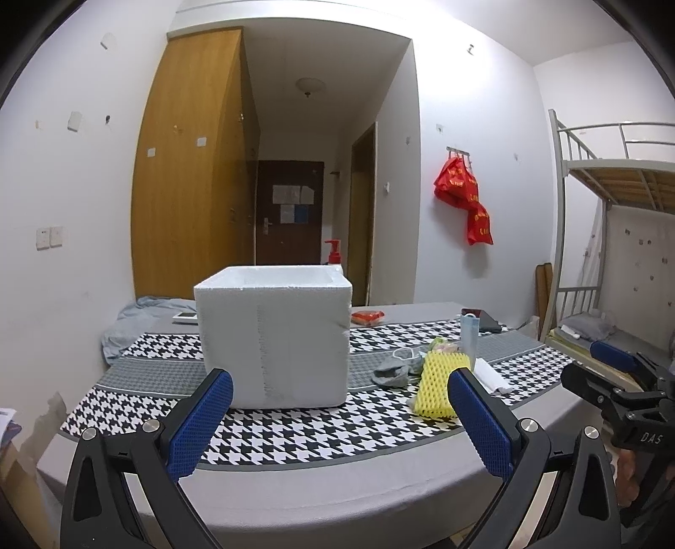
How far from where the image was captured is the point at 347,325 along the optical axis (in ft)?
0.971

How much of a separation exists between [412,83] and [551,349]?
187.9 centimetres

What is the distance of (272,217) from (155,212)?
2676 millimetres

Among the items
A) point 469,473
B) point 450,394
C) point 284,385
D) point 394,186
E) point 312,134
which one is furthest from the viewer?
point 312,134

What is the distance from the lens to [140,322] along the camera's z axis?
109.8cm

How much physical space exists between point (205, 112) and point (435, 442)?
1.860 metres

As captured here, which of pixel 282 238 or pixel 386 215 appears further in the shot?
pixel 282 238

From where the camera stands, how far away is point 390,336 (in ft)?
1.833

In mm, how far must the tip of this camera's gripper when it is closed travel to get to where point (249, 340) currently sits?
177

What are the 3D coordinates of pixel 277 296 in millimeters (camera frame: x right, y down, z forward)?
(-66, 2, 270)

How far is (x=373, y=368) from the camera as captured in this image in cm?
42.6

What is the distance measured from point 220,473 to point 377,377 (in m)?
0.271

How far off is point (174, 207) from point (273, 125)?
2865 mm

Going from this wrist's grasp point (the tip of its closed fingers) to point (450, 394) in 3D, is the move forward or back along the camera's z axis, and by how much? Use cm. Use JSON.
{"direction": "back", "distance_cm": 2.7}

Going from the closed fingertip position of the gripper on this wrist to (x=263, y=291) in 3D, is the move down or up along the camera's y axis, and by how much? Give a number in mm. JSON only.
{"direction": "up", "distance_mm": 38}

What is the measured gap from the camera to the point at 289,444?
0.821ft

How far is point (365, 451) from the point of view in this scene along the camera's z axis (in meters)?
0.244

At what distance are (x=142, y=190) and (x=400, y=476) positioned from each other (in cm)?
184.1

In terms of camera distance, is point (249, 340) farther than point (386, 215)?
No

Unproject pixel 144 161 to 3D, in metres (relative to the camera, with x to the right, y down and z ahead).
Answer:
(-1.248, -0.847, 1.148)

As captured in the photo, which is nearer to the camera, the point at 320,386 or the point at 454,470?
the point at 454,470

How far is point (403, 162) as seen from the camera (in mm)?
1673

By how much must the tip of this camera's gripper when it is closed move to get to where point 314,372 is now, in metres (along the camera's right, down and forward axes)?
(-0.029, 0.059, 0.170)

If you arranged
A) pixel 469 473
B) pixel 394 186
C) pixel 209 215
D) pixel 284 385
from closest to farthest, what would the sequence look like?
pixel 469 473 → pixel 284 385 → pixel 209 215 → pixel 394 186

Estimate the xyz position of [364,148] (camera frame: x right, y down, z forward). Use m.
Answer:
(0.273, -1.572, 2.499)

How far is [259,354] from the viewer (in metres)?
0.282

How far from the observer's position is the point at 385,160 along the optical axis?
1976mm
